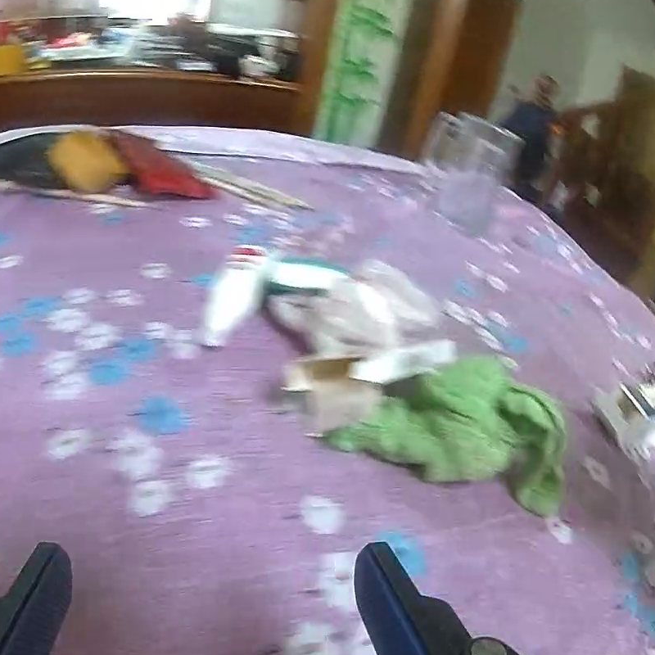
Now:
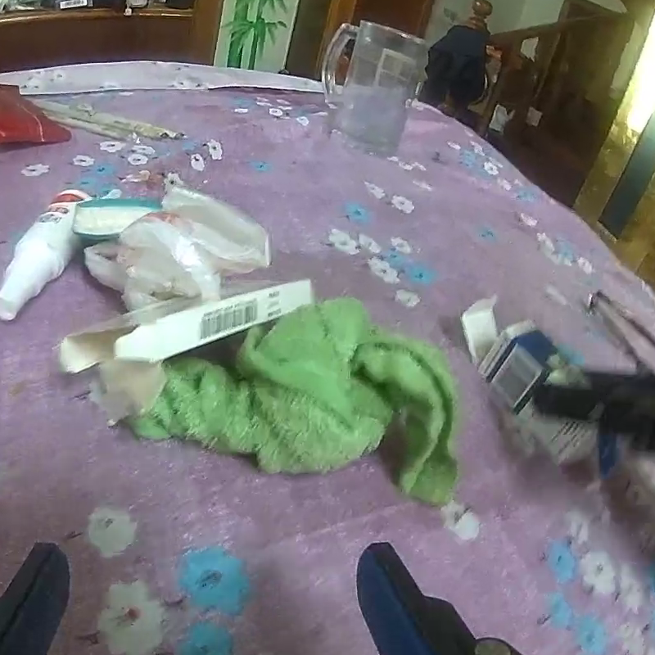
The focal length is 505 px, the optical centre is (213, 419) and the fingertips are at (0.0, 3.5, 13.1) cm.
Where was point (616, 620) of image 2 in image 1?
out of view
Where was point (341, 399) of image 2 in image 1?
[494, 426]
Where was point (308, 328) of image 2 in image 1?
[468, 373]
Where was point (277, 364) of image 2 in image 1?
[453, 397]
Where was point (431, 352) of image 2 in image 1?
[546, 399]
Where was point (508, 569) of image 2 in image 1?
[594, 568]
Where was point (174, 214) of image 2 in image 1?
[369, 279]
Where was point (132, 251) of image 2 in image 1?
[338, 304]
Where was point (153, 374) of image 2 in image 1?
[366, 397]
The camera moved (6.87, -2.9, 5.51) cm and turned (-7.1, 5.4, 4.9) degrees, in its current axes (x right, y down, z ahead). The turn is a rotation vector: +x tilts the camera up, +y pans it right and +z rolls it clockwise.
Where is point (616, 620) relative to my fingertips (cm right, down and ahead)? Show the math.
In image 1: out of view, so can't triangulate
Depth ≈ 17.1 cm
Right of the camera ≈ 19.6 cm
Down from the camera ≈ 9.8 cm
From the fingertips = (right, down, depth) − fingertips = (19.6, 9.8, 17.1) − (0.0, 3.5, 13.1) = (19.6, 6.3, 4.0) cm
Would closing now pinch that exact spot? no
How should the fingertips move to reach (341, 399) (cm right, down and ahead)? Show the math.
In image 1: (494, 426)
Lens distortion: too large to triangulate
Depth ≈ 17.4 cm
Right of the camera = (x − centre x) × depth ÷ focal length = (341 − 213) × 17.4 ÷ 505 = 4.4 cm
Down from the camera = (y − centre y) × depth ÷ focal length = (399 − 419) × 17.4 ÷ 505 = -0.7 cm
From the fingertips = (right, down, depth) − fingertips = (4.4, -0.7, 17.4) − (0.0, 3.5, 13.1) = (4.4, -4.2, 4.3) cm
Would closing now pinch that exact spot? no
